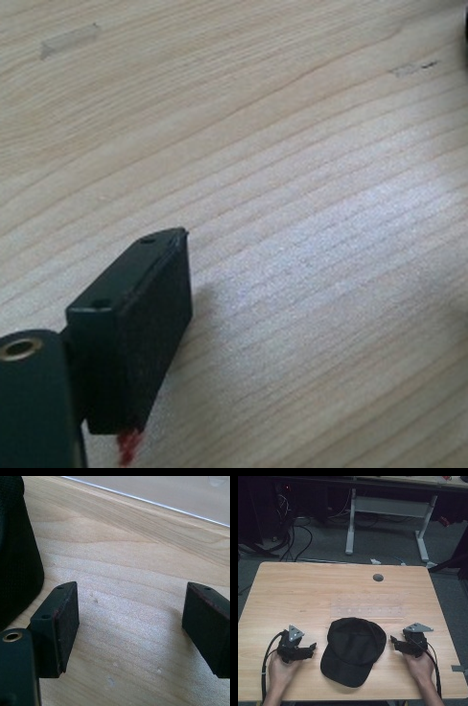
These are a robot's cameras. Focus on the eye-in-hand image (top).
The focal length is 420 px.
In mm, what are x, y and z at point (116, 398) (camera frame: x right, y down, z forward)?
(-20, 28, 75)

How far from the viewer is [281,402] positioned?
120 mm

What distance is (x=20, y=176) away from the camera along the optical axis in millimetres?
170

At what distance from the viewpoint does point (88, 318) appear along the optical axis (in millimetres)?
72

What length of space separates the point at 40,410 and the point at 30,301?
9.1cm

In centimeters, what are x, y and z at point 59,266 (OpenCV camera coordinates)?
(-5.7, 1.1, 14.8)

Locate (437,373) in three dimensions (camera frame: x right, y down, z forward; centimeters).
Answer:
(6.0, 4.1, 11.8)

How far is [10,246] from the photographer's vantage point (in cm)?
15.2

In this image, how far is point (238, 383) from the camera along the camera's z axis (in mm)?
123

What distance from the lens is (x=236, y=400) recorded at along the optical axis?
12.1 centimetres

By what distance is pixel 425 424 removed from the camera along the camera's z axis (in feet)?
0.37

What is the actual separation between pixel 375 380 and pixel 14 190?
14.3 centimetres

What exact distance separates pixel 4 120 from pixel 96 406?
15.4 cm

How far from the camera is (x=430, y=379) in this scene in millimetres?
117

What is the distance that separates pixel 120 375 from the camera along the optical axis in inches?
2.93
